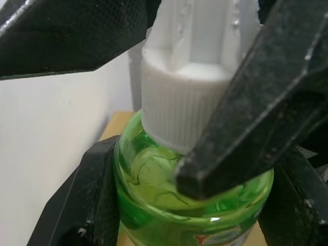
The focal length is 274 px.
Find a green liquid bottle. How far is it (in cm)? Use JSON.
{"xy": [193, 212], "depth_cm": 6.1}
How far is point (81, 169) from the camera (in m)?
0.069
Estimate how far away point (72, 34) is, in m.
0.058
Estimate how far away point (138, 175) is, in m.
0.065
